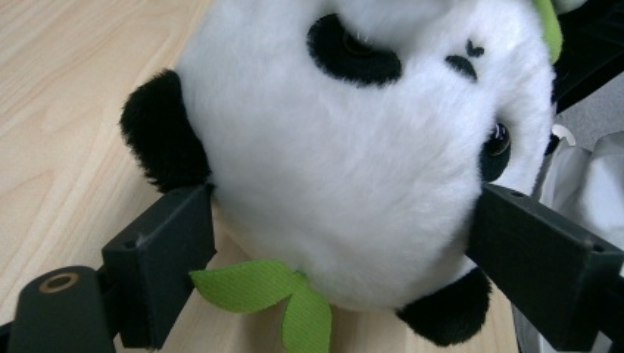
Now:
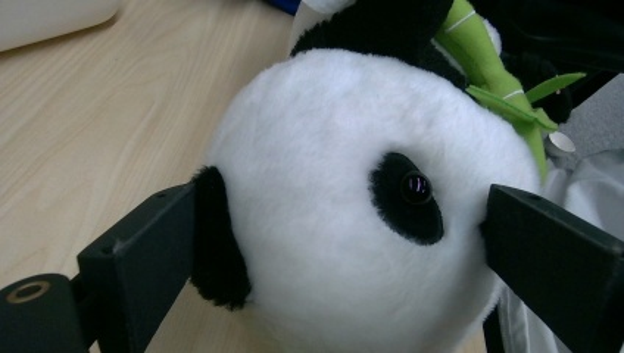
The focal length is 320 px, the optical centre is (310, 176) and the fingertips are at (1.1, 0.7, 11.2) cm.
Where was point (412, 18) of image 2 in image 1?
out of view
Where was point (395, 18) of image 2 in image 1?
out of view
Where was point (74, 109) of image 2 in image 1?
[82, 33]
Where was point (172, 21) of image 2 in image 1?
out of view
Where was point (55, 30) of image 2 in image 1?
out of view
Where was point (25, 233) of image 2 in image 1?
[30, 153]
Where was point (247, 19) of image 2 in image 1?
out of view
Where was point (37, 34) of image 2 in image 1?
out of view
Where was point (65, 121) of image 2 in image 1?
[73, 44]
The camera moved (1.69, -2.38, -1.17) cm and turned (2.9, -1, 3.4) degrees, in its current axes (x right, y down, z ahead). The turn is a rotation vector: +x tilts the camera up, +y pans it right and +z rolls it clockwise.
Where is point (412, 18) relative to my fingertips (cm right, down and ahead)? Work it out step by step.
Match in image 1: out of view, so can't triangulate
Estimated depth ≈ 12.6 cm
Right of the camera = (x - centre x) · depth / focal length = (412 - 310) · 12.6 / 320 = 4.0 cm
Down from the camera = (y - centre y) · depth / focal length = (18 - 176) · 12.6 / 320 = -6.2 cm
From the fingertips = (right, down, depth) - fingertips = (4.0, -6.2, 12.6) - (1.1, 0.7, 11.2) = (2.9, -6.9, 1.4) cm
Would the fingertips close on that exact spot? no
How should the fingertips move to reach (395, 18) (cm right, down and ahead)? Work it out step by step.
Match in image 1: out of view, so can't triangulate
Estimated depth ≈ 12.7 cm
Right of the camera = (x - centre x) · depth / focal length = (395 - 310) · 12.7 / 320 = 3.4 cm
Down from the camera = (y - centre y) · depth / focal length = (18 - 176) · 12.7 / 320 = -6.3 cm
From the fingertips = (right, down, depth) - fingertips = (3.4, -6.3, 12.7) - (1.1, 0.7, 11.2) = (2.3, -7.0, 1.5) cm
Would the fingertips close on that exact spot? no
